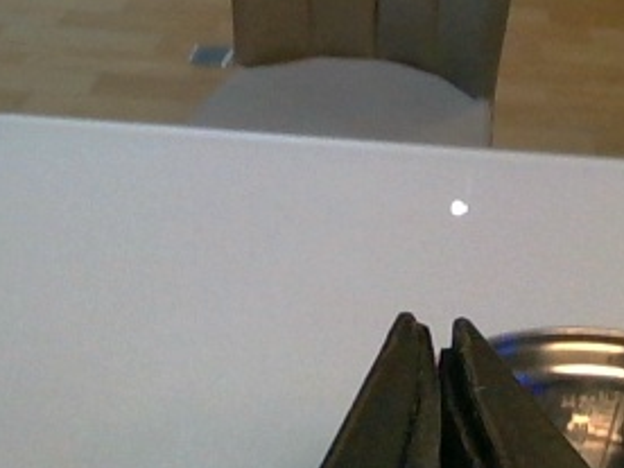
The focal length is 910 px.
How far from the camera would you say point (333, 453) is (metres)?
Approximately 0.078 metres

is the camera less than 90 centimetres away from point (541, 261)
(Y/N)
Y

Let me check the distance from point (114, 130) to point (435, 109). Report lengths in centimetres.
Approximately 71.0 centimetres

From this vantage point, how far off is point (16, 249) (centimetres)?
Approximately 68.9 centimetres

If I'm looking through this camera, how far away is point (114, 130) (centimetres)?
Approximately 83.1 centimetres

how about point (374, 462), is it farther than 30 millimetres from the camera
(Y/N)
Y

